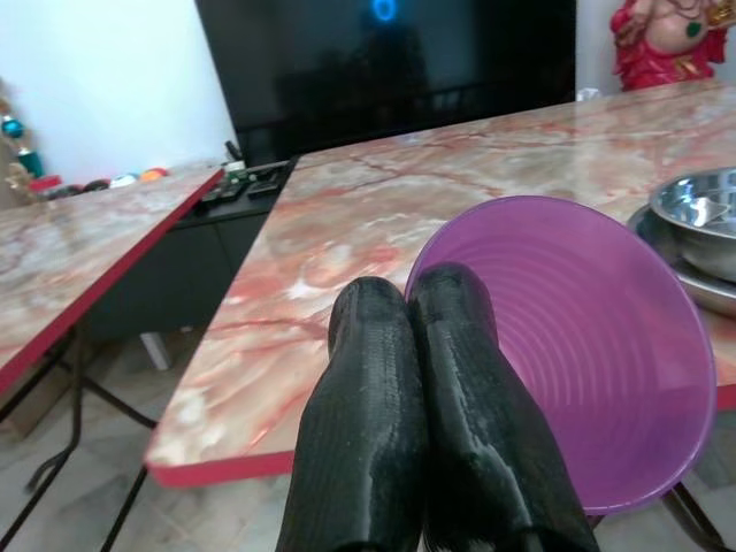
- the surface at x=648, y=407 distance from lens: 12.3 centimeters
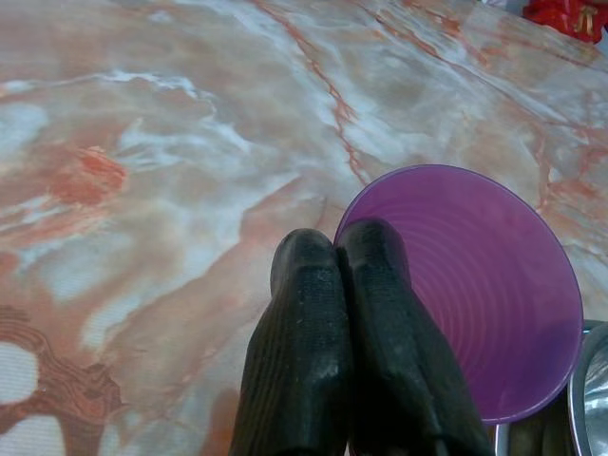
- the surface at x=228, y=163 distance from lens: 24.0 centimeters
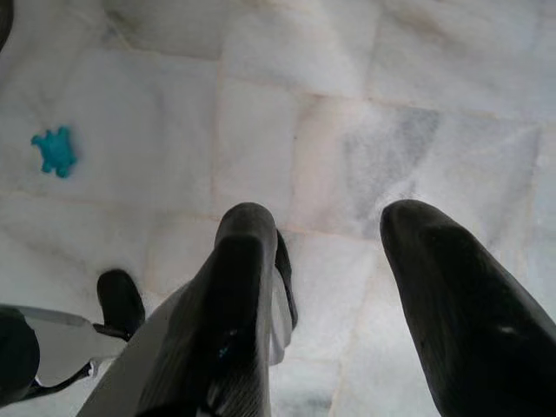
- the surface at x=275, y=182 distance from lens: 63.5 centimeters
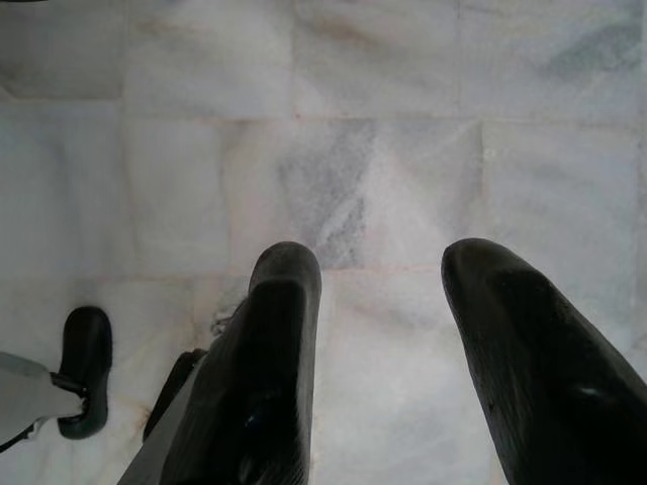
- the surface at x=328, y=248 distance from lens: 65.8 centimeters
